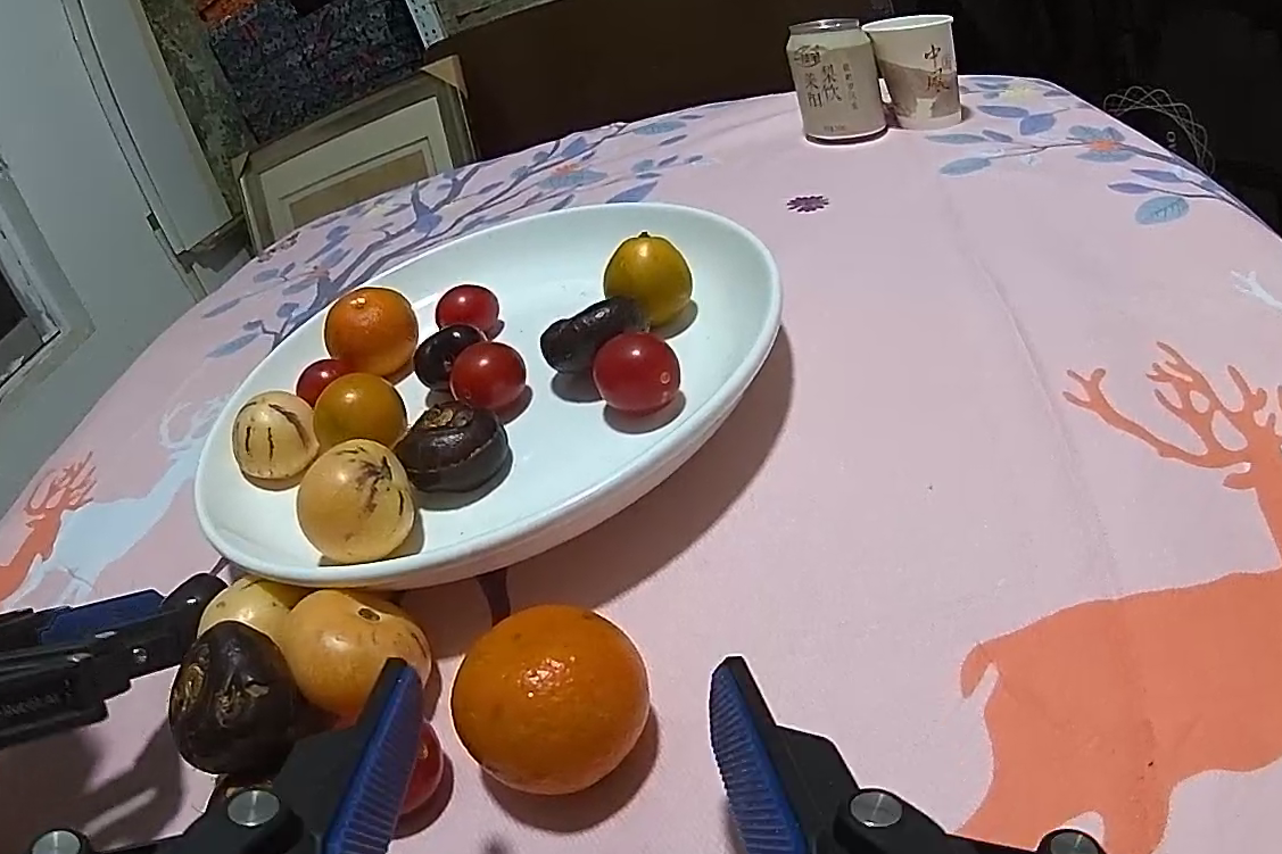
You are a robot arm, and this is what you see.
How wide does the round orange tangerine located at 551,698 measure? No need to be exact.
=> 4 cm.
